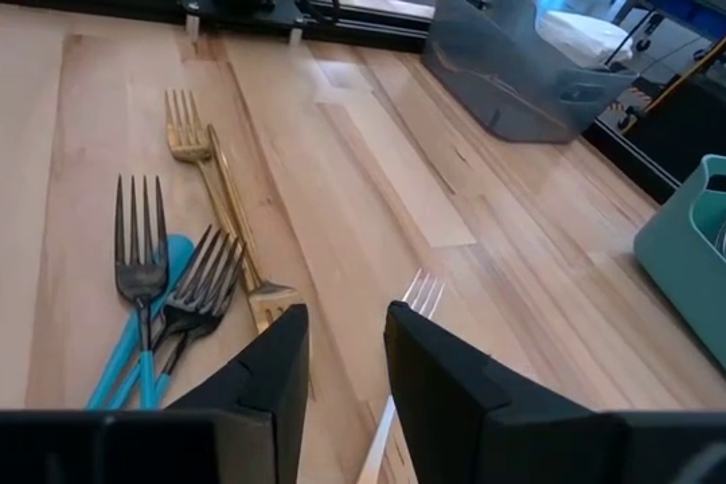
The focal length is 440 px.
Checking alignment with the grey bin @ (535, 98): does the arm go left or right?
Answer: right
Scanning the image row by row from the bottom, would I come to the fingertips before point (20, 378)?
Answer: no
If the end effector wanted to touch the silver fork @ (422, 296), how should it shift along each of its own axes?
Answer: 6 centimetres right, then 7 centimetres down, then 14 centimetres forward
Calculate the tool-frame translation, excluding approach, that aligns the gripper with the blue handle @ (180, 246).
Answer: 8 centimetres left, then 3 centimetres down
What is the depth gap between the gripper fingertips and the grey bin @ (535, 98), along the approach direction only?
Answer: 33 centimetres
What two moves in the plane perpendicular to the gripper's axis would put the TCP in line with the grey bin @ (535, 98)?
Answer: 20 centimetres right, then 4 centimetres up
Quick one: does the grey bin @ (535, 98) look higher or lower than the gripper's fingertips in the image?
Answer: higher
